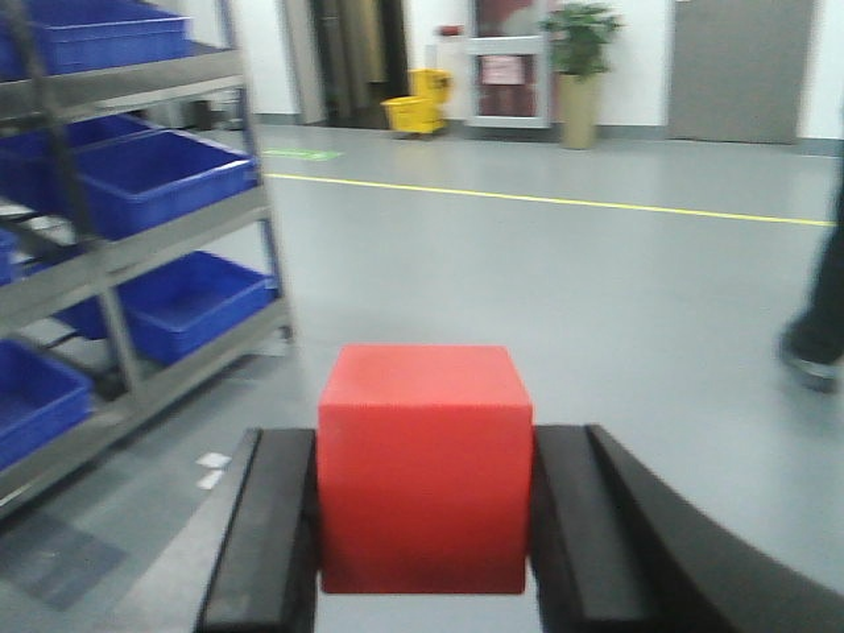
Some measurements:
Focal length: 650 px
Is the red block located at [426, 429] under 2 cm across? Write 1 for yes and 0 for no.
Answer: 0
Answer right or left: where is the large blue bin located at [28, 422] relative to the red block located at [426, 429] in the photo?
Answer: left
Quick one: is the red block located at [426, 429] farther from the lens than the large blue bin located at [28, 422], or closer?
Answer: closer
